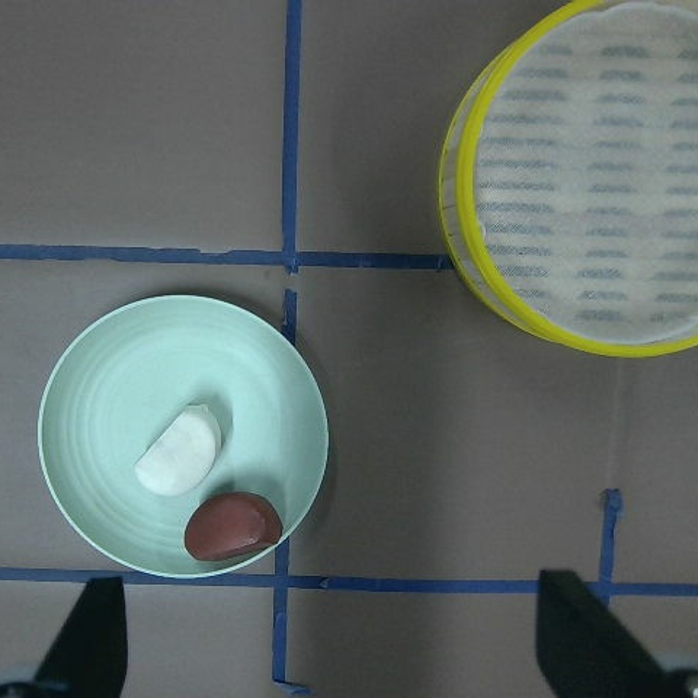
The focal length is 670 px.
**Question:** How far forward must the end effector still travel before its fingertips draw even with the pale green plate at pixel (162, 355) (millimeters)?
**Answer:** 322 millimeters

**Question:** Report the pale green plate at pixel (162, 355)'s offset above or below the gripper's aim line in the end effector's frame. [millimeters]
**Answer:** 18 millimeters up

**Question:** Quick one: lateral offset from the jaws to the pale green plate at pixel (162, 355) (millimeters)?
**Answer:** 95 millimeters to the left

